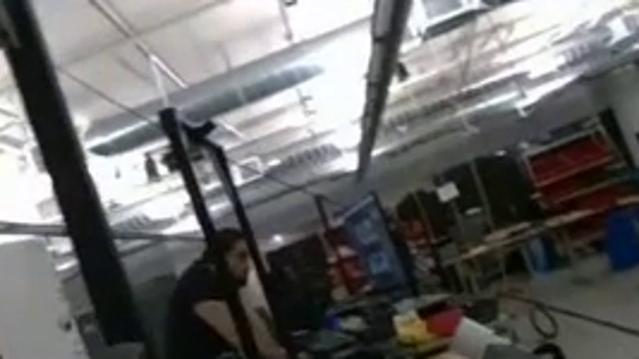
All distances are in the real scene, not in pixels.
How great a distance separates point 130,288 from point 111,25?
3724mm

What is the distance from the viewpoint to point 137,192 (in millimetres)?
5303

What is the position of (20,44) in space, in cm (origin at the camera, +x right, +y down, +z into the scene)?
(-29.7, -13.3, 75.7)

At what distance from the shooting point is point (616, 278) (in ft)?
20.73

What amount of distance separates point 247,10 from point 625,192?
3.16 meters

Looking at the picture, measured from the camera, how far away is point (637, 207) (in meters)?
5.95

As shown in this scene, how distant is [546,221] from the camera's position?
5.91m

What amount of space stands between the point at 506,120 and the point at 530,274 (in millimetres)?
1164

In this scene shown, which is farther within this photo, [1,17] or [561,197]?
[561,197]

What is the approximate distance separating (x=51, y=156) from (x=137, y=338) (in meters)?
0.20

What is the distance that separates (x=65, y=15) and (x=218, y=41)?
3.912 feet

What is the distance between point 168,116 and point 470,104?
159.03 inches

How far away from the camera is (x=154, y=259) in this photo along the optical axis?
5218 mm

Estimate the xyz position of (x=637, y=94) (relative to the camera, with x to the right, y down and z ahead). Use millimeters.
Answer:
(2295, -602, 5939)

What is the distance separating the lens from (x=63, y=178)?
744 millimetres

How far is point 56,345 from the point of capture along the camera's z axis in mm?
5137

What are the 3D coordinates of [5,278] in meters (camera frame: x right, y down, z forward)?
(-2.145, 0.675, 5.096)

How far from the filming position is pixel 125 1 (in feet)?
13.27

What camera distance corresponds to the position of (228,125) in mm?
5514
